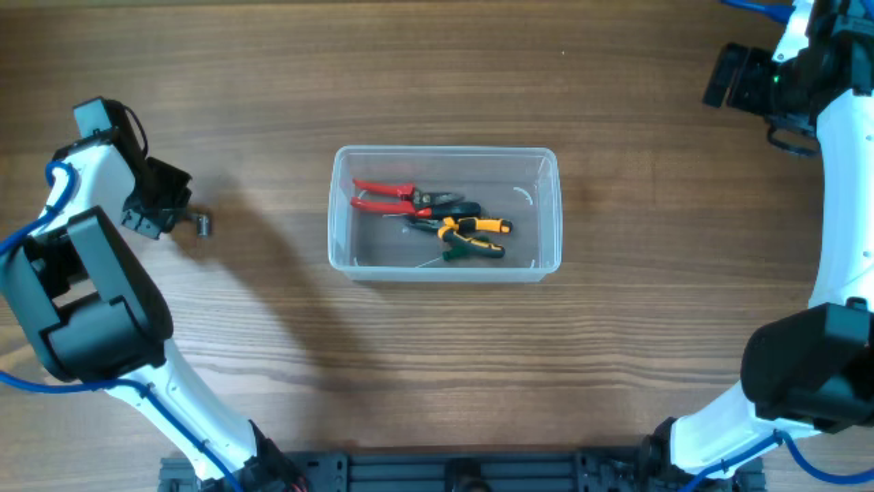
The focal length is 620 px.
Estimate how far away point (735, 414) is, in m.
0.563
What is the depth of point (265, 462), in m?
0.690
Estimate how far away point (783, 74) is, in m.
0.615
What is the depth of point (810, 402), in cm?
47.2
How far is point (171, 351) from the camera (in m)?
0.564
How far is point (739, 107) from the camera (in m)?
0.671
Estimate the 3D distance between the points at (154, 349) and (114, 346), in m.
0.031
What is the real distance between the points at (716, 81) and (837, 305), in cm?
34.8
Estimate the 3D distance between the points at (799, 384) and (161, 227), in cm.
76.0
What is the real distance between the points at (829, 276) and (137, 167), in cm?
68.8
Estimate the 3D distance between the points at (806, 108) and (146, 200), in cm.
74.5
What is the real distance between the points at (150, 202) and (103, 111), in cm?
12.3
